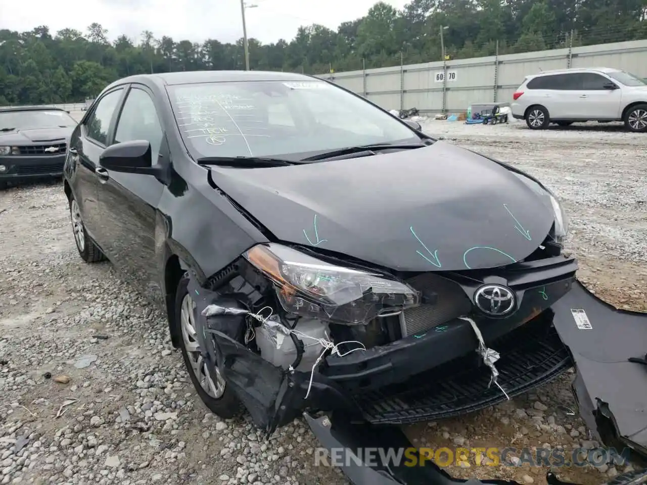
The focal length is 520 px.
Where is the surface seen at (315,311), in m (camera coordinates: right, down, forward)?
(-0.03, 0.24, 1.79)

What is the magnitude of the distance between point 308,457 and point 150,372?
1202 mm

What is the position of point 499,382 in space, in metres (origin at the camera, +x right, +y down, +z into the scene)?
(0.66, 0.53, 1.96)

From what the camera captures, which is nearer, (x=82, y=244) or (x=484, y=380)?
(x=484, y=380)

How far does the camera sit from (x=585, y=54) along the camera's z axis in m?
19.1

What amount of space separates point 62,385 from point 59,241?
3.43 meters

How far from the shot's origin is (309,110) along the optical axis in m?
3.31

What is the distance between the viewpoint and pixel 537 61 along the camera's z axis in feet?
66.7

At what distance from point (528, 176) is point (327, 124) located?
1223 mm

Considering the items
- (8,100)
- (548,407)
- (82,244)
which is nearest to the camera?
(548,407)

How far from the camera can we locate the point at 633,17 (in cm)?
4684

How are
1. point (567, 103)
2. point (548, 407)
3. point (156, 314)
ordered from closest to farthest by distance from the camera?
point (548, 407), point (156, 314), point (567, 103)

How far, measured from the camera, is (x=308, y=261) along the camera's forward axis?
1.84m

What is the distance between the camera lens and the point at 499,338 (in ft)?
6.73

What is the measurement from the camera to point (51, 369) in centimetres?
308

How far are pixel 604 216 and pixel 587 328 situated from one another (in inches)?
149

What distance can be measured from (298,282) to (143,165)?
1.35m

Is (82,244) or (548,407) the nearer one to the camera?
(548,407)

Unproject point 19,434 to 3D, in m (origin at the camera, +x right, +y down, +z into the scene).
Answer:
(-1.46, 0.92, 2.50)

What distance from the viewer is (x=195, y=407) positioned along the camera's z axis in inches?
103

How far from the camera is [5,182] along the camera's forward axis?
9.19m

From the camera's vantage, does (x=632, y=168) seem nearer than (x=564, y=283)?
No

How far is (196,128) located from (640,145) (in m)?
10.9
